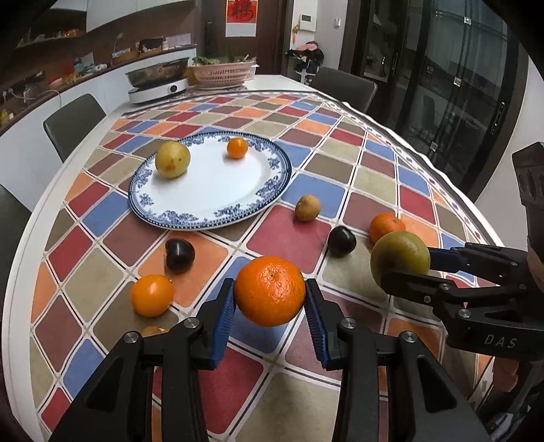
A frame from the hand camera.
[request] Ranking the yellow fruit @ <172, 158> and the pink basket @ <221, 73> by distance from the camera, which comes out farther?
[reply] The pink basket is more distant.
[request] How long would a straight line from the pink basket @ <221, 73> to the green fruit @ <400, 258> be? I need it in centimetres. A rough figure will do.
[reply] Best guess: 75 cm.
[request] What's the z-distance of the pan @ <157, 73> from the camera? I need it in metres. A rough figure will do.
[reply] The pan @ <157, 73> sits about 0.49 m away.
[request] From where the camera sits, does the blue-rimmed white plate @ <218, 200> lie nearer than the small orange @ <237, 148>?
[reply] Yes
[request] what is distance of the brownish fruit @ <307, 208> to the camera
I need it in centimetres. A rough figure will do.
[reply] Estimated at 20 cm.
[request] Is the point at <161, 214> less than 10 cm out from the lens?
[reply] No
